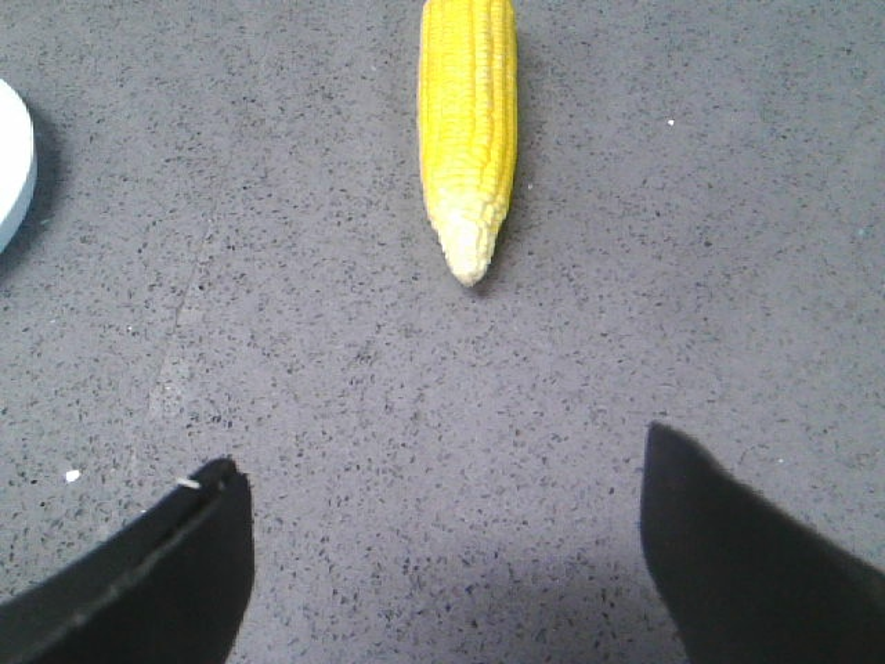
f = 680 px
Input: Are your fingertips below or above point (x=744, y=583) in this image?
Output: above
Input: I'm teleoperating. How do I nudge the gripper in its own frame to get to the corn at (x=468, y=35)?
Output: 0.4 in right, 3.2 in up, 10.2 in forward
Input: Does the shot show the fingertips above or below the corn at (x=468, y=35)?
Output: below
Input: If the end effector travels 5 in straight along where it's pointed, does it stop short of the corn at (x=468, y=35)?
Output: yes
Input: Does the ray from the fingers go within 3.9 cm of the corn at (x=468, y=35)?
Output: no
